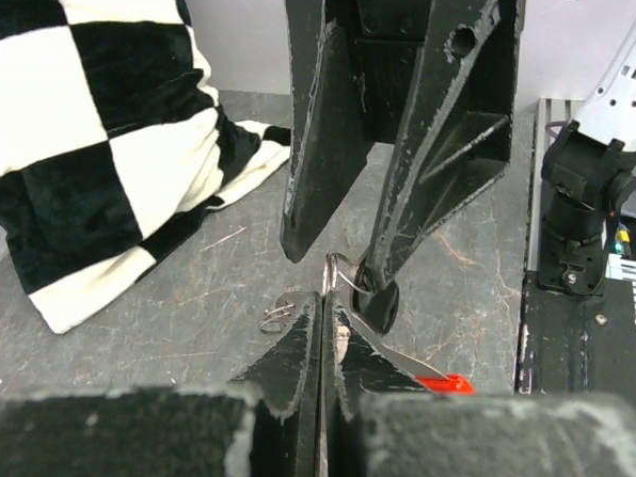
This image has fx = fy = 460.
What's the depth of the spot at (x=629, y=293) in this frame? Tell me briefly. From where the picture was taken, the spot at (x=629, y=293) is about 0.499 m away.
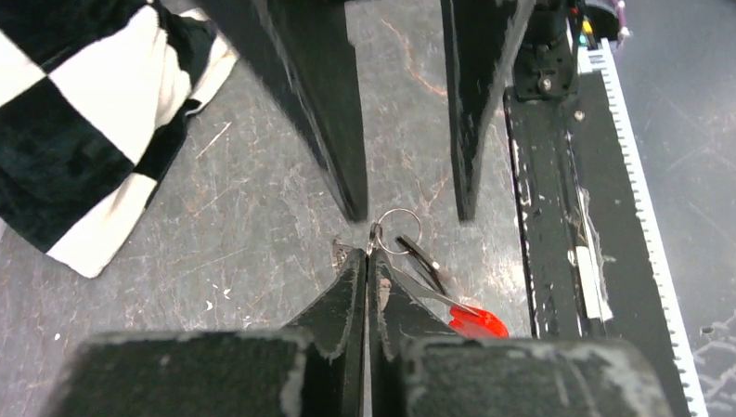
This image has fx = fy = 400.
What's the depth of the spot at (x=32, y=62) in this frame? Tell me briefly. From where the picture was taken, the spot at (x=32, y=62) is about 0.438 m away.
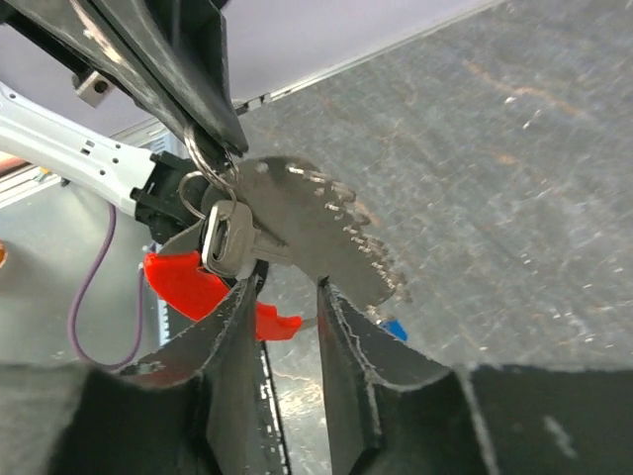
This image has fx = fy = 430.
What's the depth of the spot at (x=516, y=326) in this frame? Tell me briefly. From where the picture was taken, the spot at (x=516, y=326) is about 0.420 m away.
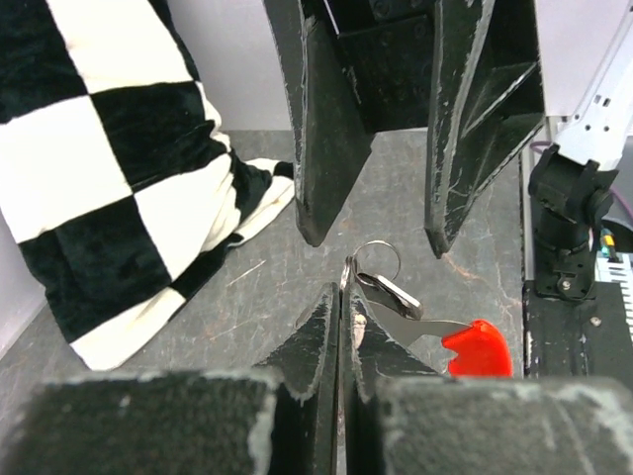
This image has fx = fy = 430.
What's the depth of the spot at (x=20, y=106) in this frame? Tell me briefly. From where the picture was taken, the spot at (x=20, y=106) is about 0.536 m away.
